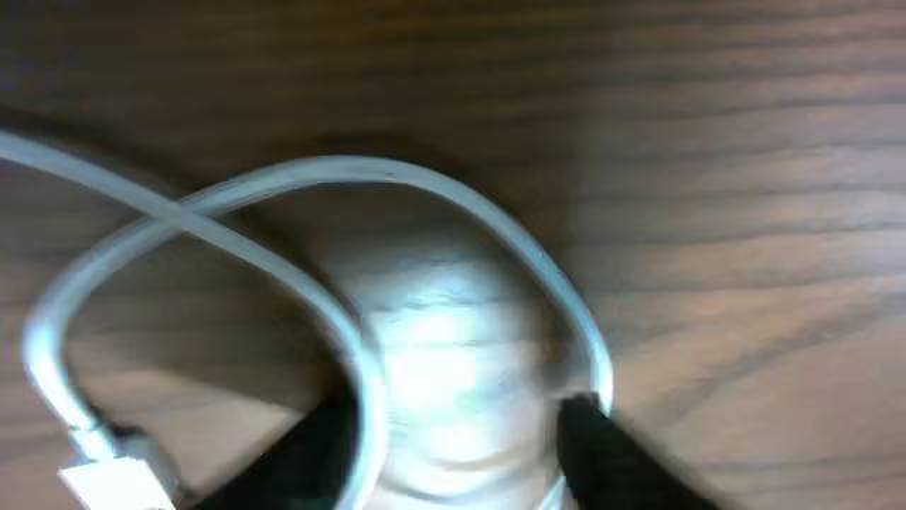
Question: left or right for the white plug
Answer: left

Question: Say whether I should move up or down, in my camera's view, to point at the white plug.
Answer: down

